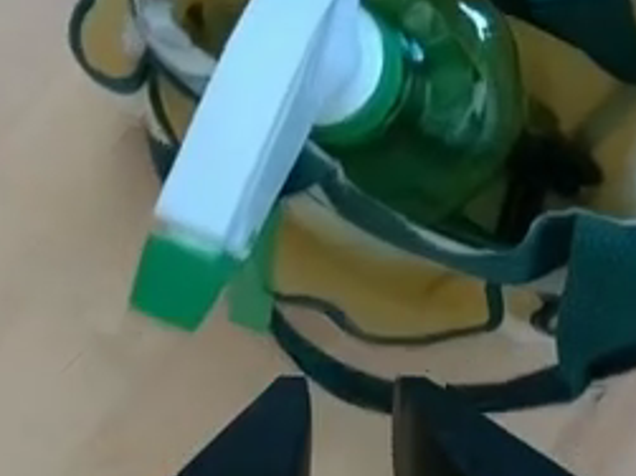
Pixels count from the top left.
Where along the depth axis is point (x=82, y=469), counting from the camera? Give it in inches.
About 11.0in.

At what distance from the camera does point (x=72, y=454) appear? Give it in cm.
Point (x=72, y=454) sits about 28.0cm away.

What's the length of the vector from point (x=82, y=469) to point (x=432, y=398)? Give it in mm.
roughly 216mm

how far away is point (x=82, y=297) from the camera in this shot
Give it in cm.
It's roughly 29.2cm from the lens.

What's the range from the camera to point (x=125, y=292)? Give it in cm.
Looks like 29.6cm.

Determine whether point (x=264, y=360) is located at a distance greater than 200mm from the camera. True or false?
true

